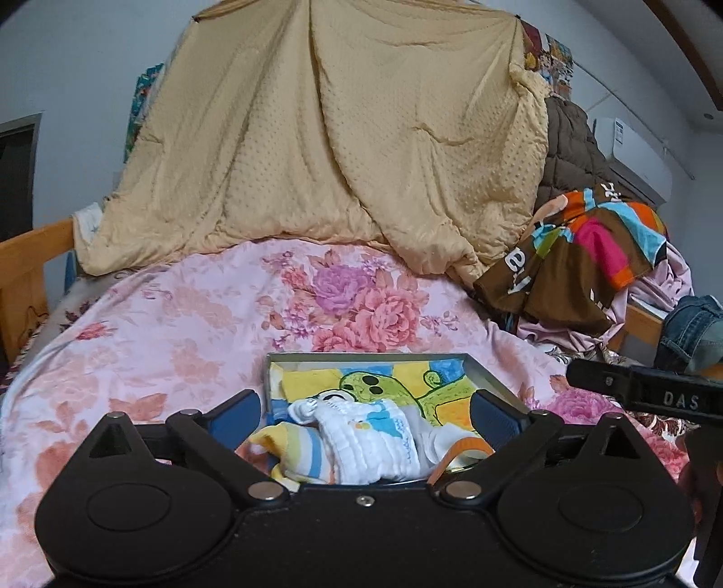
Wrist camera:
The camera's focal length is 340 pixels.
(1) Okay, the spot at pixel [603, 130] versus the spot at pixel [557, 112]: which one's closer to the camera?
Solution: the spot at pixel [557, 112]
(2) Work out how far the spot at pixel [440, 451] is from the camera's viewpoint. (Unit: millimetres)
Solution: around 351 mm
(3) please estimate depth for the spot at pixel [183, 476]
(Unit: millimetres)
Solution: around 58 mm
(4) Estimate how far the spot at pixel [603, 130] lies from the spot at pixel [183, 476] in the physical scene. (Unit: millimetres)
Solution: around 1981 mm
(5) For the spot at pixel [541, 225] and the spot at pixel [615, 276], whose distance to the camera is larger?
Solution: the spot at pixel [541, 225]
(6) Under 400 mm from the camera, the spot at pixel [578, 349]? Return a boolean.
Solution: false
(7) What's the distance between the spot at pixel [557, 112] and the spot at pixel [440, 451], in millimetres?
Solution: around 990 mm
